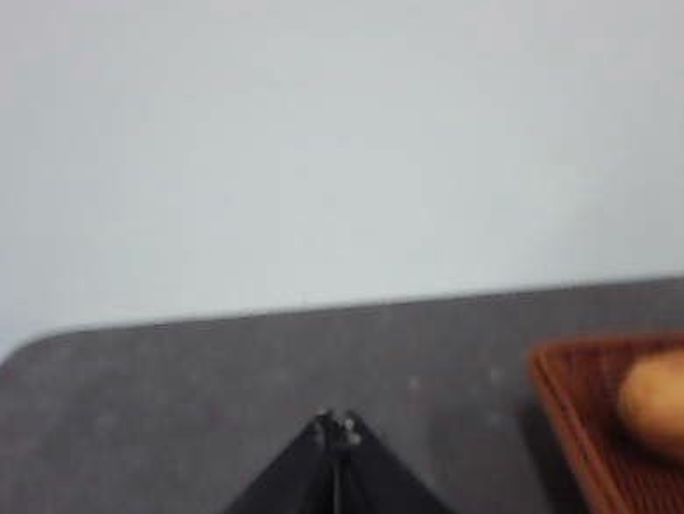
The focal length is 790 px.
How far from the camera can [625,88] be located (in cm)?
75.1

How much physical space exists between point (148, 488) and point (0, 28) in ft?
1.473

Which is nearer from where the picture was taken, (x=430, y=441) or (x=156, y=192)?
(x=430, y=441)

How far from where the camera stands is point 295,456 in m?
0.112

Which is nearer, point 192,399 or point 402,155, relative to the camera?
point 192,399

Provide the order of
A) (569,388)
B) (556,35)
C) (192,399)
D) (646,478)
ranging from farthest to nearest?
(556,35) > (192,399) > (569,388) > (646,478)

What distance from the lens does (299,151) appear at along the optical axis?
2.465ft

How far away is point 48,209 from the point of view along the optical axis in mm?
753

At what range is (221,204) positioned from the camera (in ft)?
2.494

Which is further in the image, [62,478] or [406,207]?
[406,207]

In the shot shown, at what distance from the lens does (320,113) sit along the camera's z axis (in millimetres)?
744

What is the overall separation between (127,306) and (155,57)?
9.43 inches

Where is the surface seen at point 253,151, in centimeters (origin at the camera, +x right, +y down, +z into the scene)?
(-8.3, -9.9, 74.9)

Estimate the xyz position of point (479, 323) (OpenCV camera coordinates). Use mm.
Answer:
(125, 61, 723)

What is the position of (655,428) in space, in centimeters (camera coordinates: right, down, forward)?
(16.7, 9.2, 42.6)

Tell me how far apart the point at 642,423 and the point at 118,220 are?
1.688 ft

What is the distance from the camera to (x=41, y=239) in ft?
2.493

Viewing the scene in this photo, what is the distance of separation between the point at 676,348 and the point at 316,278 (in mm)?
370

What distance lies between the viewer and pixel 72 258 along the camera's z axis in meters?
0.766

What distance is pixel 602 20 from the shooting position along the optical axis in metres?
0.733

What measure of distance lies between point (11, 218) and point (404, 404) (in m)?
0.423

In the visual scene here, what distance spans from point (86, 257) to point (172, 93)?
0.583 ft

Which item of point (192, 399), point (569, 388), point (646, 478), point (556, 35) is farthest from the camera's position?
point (556, 35)
